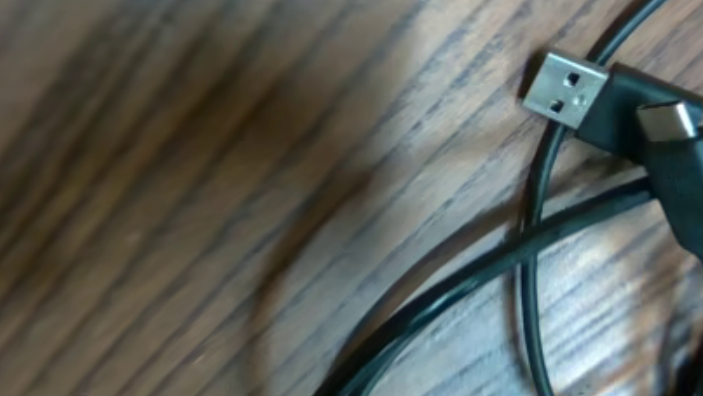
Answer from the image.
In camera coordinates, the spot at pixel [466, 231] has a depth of 5.0 inches.
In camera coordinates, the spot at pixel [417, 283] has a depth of 5.0 inches.
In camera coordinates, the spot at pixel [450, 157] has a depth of 4.7 inches.
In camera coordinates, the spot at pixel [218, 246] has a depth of 4.7 inches.
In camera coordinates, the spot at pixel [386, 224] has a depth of 4.8 inches.
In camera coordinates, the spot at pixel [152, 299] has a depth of 4.7 inches.
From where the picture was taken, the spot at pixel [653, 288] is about 5.4 inches away.
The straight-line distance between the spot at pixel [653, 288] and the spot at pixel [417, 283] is 2.3 inches.
